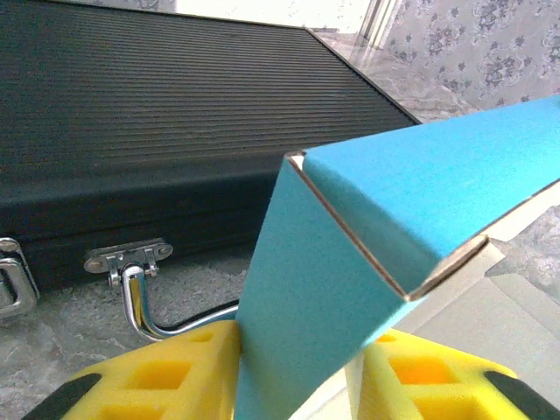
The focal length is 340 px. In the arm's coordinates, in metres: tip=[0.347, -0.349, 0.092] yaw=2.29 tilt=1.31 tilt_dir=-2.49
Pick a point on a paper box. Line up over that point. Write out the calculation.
Paper box: at (376, 216)
Going straight down, the gripper lands at: (289, 339)
Gap right in the picture ≈ -0.002 m
Gap up in the picture ≈ -0.009 m, after correcting for the viewing angle (in raw pixels, the point is above the landing spot)
Picture right, in the arm's axes = (cos(yaw), sin(yaw)) = (cos(2.29), sin(2.29)) = (-0.659, 0.752)
Picture up, in the arm's axes = (-sin(yaw), cos(yaw)) = (-0.752, -0.659)
Move = gap right × picture right + gap up × picture up = -0.002 × (-0.659, 0.752) + (-0.009) × (-0.752, -0.659) = (0.008, 0.004) m
New position = tip + move = (0.347, -0.349) + (0.008, 0.004) = (0.355, -0.345) m
Distance to move = √(0.008² + 0.004²) = 0.009 m
Lined up before moving (within 0.02 m)? 0.009 < 0.02, so yes
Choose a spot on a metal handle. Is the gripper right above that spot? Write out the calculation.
Metal handle: at (135, 293)
Going straight down, the gripper lands at: (289, 339)
Gap right in the picture ≈ -0.054 m
Gap up in the picture ≈ 0.037 m
Picture right, in the arm's axes = (cos(yaw), sin(yaw)) = (cos(2.29), sin(2.29)) = (-0.659, 0.752)
Picture up, in the arm's axes = (-sin(yaw), cos(yaw)) = (-0.752, -0.659)
Move = gap right × picture right + gap up × picture up = -0.054 × (-0.659, 0.752) + 0.037 × (-0.752, -0.659) = (0.008, -0.065) m
New position = tip + move = (0.347, -0.349) + (0.008, -0.065) = (0.355, -0.414) m
Distance to move = √(0.008² + (-0.065)²) = 0.065 m
Lined up (within 0.02 m)? 0.065 ≥ 0.02, so no
